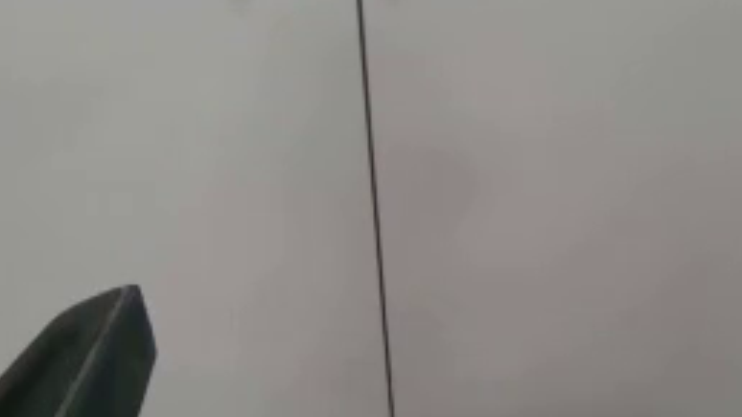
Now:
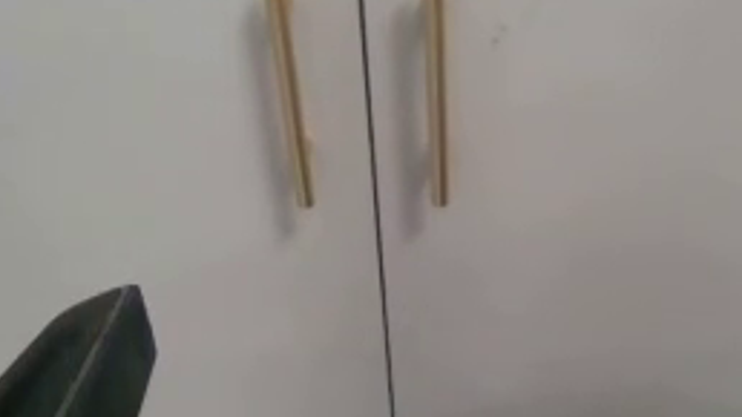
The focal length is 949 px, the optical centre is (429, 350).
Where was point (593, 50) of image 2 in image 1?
out of view
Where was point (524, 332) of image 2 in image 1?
[536, 131]
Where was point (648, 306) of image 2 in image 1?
[686, 93]
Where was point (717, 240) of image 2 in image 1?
out of view
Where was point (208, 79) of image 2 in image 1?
out of view
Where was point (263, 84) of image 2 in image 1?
out of view
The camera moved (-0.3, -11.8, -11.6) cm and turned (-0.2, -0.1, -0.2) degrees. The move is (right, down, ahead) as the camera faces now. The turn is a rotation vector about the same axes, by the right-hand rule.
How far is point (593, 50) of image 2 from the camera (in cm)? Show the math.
Match in image 1: out of view, so can't triangulate
Estimated depth ≈ 51.7 cm
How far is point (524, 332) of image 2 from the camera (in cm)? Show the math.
Match in image 1: (536, 131)
Lens distortion: small
Corrected for the turn = (536, 131) rotated by (0.2, 0.1, 0.2) degrees = (539, 128)
Parallax in y = 128 - 332 = -204 px
Pixels from centre = 128 - 350 = -222 px
Depth = (focal length * move down - pixels from centre * move ahead) / parallax = (949 * (-11.8) - (-222) * (-11.6)) / (-204) = (-11198.2 - 2575.2) / (-204) = -13773.4 / (-204) = 67.5 cm
